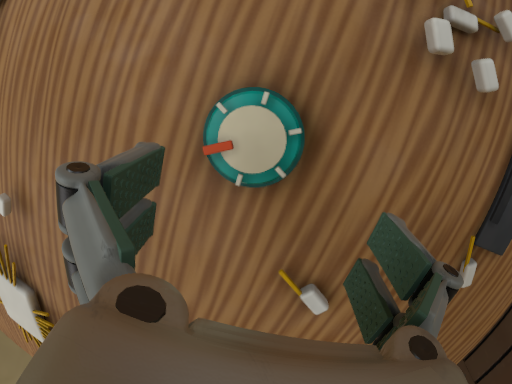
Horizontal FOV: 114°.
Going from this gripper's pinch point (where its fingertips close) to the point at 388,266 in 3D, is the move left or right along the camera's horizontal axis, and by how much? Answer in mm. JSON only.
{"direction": "right", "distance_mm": 56}

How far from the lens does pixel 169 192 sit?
0.208 meters

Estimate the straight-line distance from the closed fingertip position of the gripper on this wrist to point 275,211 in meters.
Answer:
0.078

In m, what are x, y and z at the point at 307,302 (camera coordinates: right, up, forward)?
(0.047, -0.100, 0.215)

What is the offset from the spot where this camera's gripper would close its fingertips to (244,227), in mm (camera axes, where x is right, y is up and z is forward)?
(-14, -13, 84)

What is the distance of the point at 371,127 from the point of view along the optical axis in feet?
0.577

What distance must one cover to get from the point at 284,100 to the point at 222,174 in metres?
0.066

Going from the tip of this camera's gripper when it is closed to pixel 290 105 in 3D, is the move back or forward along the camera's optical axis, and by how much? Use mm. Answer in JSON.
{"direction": "forward", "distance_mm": 30}

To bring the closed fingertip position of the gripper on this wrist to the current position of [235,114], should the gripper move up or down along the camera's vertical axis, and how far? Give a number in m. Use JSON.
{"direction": "up", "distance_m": 0.065}

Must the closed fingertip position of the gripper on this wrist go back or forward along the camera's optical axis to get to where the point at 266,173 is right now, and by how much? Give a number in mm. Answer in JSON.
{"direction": "forward", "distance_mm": 42}

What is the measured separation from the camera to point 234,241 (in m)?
0.218

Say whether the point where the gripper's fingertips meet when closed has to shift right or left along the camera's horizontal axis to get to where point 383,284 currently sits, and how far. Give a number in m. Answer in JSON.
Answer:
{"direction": "right", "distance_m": 0.060}

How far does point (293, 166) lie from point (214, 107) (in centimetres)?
6.6

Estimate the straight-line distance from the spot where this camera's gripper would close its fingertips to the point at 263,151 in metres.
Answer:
0.053

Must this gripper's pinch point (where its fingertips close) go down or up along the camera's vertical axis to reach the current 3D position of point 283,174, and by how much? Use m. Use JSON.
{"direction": "up", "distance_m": 0.028}

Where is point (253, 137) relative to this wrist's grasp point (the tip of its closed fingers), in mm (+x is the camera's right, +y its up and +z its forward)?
(-6, 50, 30)

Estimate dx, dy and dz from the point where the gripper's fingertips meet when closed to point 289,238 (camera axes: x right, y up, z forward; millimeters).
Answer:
(23, -22, 84)

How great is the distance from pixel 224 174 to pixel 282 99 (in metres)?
0.064

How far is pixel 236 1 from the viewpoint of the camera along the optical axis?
0.504 ft

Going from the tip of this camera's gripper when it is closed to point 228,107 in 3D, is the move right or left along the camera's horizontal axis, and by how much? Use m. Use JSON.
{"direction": "left", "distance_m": 0.022}
